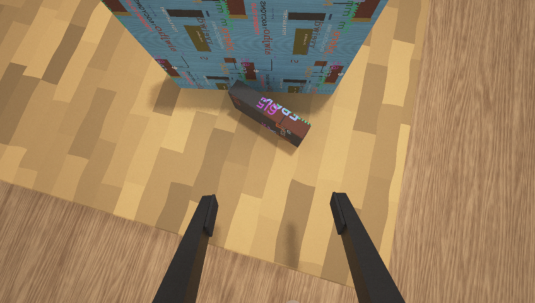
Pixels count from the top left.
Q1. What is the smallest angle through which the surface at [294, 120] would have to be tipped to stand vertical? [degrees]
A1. 90°

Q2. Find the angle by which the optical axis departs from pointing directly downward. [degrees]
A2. 11°

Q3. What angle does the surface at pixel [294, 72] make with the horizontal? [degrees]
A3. 90°

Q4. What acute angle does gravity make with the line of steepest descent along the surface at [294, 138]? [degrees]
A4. 0°

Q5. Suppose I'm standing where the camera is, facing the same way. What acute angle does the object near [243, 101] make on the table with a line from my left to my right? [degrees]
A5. 34°

